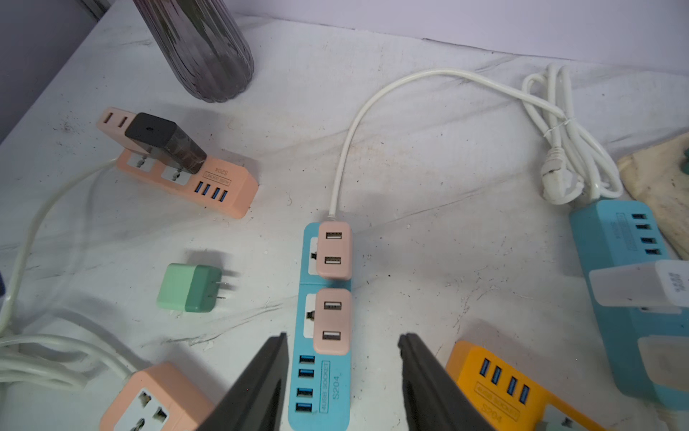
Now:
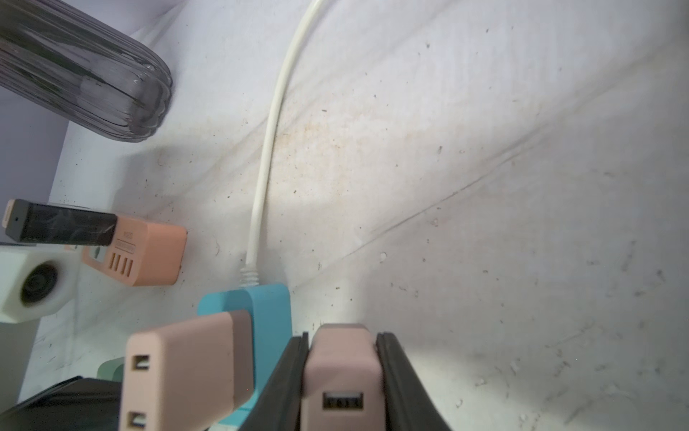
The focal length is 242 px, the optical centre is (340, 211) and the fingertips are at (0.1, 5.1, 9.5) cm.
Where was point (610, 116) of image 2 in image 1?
[504, 191]
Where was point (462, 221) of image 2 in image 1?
[447, 217]
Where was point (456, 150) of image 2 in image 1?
[448, 186]
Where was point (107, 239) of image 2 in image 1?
[196, 169]
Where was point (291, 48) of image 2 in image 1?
[367, 100]
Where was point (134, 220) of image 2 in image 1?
[227, 162]
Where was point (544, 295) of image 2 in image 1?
[476, 252]
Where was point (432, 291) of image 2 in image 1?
[431, 245]
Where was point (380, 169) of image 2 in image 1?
[411, 184]
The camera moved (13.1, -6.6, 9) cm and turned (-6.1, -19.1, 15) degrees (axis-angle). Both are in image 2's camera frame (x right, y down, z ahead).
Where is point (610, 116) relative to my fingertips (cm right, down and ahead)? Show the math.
In image 1: (504, 191)
Lens distortion: small, but non-square pixels can throw off triangulation
Estimated depth ≈ 10.5 cm
Right of the camera ≈ 11.8 cm
Down from the camera ≈ -3.8 cm
Offset = (right, down, depth) - fingertips = (11.8, -3.8, 10.5) - (0.1, 5.1, 9.5) = (11.7, -8.9, 1.0) cm
Would the fingertips close on that exact spot? no
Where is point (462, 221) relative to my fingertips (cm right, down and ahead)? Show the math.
In image 1: (447, 217)
Lens distortion: small
With the camera's turn undone = (447, 217) rotated by (6.1, 19.1, -15) degrees = (560, 142)
Parallax in x = 560 - 462 = 98 px
Pixels from centre = 560 - 340 = 220 px
Depth = (focal length * move right - pixels from centre * move ahead) / parallax = (242 * 13.1 - 220 * 9) / 98 = (3170.2 - 1980) / 98 = 1190.2 / 98 = 12.1 cm
Right of the camera = (x - centre x) * depth / focal length = (462 - 340) * 12.1 / 242 = 6.1 cm
Down from the camera = (y - centre y) * depth / focal length = (221 - 211) * 12.1 / 242 = 0.5 cm
Offset = (right, down, depth) - fingertips = (6.1, 0.5, 12.1) - (0.1, 5.1, 9.5) = (6.0, -4.6, 2.6) cm
Would the fingertips close on that exact spot? no
